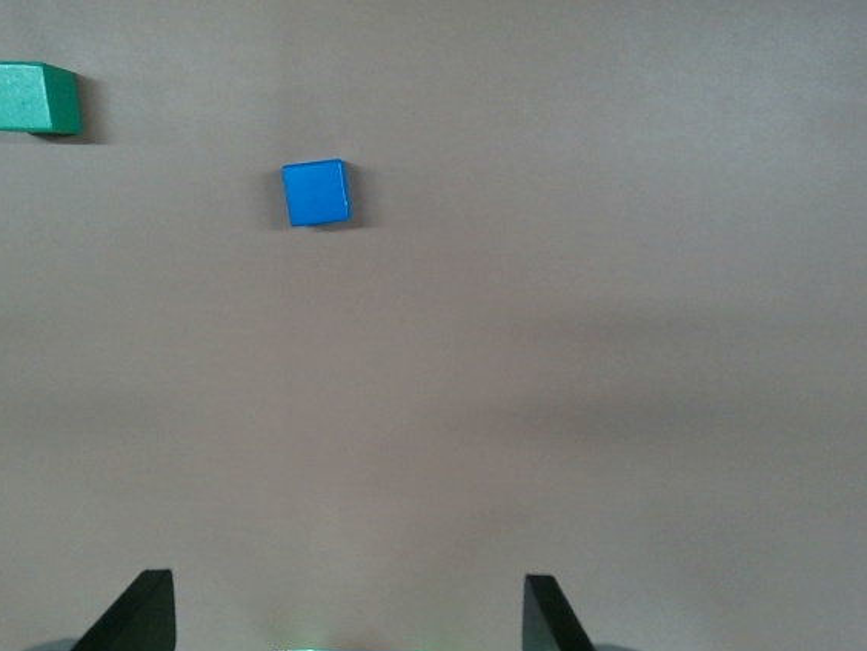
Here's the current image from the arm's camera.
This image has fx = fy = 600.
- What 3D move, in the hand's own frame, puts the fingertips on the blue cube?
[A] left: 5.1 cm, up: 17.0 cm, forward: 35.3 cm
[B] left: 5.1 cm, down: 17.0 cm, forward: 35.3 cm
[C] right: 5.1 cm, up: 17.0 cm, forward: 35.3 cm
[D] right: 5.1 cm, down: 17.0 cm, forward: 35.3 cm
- A
